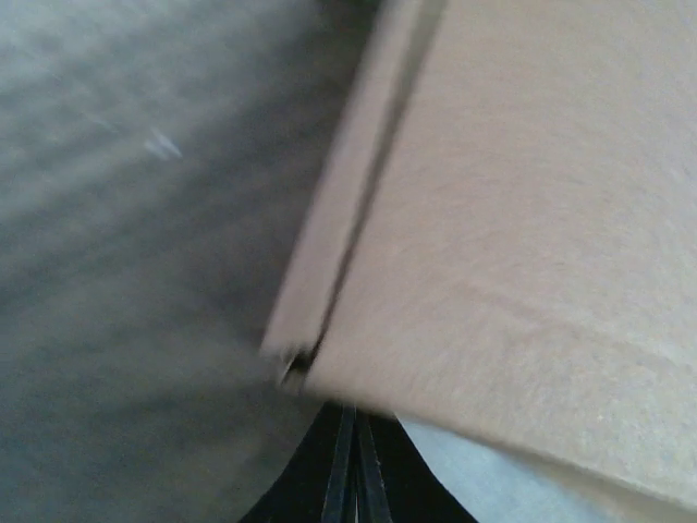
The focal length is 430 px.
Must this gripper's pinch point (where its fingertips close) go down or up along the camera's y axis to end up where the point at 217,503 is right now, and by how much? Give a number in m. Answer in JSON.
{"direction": "down", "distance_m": 0.019}

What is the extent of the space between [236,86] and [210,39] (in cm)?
1.5

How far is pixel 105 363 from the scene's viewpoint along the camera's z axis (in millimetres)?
95

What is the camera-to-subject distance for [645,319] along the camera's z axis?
0.348 feet

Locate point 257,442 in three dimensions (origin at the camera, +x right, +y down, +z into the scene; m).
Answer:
(-0.022, 0.041, 0.098)

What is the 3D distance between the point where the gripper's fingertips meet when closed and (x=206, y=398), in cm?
3.5

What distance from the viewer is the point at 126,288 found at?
0.324 ft

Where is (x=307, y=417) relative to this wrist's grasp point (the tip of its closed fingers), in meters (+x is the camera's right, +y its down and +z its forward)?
(-0.011, 0.001, 0.006)

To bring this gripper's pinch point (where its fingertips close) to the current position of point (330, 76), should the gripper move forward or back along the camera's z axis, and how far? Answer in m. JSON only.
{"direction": "forward", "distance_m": 0.022}

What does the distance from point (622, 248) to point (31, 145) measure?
147 mm

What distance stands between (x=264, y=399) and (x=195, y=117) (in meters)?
0.072

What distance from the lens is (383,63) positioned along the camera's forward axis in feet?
0.317

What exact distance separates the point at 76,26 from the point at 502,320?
12.7 centimetres

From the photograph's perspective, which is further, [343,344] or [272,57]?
[272,57]

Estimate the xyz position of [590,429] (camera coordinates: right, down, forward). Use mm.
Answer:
(55, 38, 98)

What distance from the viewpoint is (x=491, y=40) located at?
0.345ft

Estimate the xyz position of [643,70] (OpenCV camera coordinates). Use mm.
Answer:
(81, -54, 117)

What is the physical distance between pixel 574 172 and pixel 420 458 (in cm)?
8.0

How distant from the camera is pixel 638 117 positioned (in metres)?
0.115

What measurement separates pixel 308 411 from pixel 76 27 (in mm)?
112

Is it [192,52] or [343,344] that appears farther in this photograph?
[192,52]

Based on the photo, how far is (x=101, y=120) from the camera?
0.342 feet

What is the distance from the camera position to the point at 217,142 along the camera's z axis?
0.355ft

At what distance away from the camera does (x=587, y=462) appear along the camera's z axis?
0.096 metres
